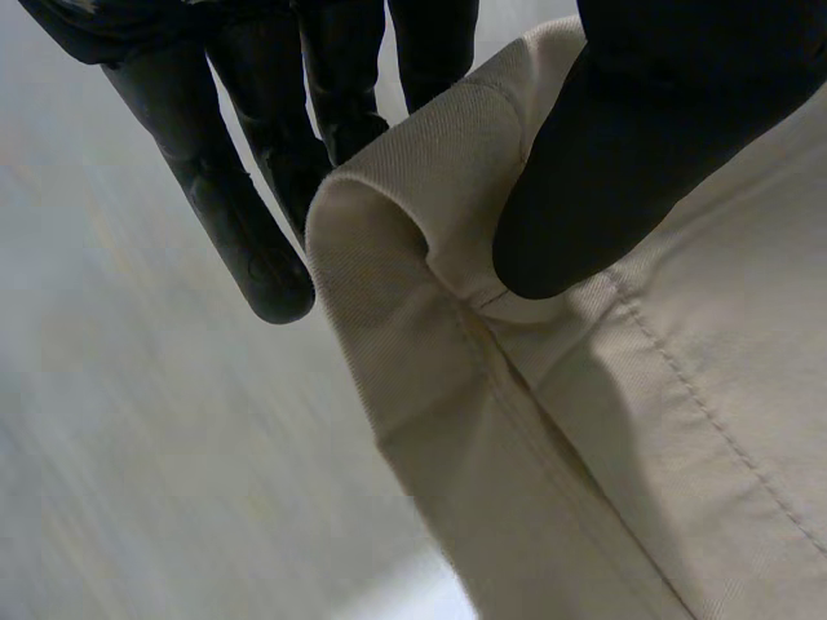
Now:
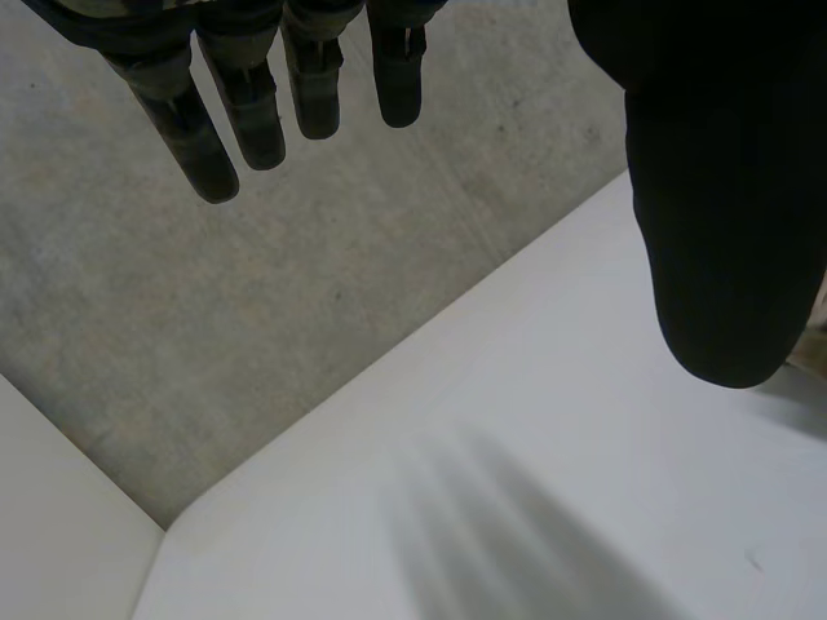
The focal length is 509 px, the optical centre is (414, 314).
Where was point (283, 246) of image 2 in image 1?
[313, 447]
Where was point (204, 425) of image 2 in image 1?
out of view
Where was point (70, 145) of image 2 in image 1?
[104, 314]
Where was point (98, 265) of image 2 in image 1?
[98, 449]
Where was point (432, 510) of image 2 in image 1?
out of view
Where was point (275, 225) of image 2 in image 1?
[308, 423]
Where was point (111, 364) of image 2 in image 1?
[79, 572]
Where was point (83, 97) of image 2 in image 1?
[133, 267]
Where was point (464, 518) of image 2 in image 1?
out of view
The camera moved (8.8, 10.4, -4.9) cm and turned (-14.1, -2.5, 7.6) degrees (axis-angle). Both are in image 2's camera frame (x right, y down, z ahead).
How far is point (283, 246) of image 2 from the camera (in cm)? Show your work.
Same point in image 1: (313, 447)
Lens distortion: small
With the camera's turn undone = (313, 447) rotated by (14.1, 2.5, -7.6) degrees = (349, 329)
Disparity in y = 329 - 246 = 83 px
Pixels from centre = 329 - 314 = 15 px
Depth = (focal length * move down - pixels from centre * move ahead) / disparity = (509 * 10.4 - 15 * (-4.9)) / 83 = (5293.6 - (-73.5)) / 83 = 5367.1 / 83 = 64.7 cm
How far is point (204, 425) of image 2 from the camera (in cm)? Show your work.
Same point in image 1: out of view, so can't triangulate
Depth: about 64.6 cm
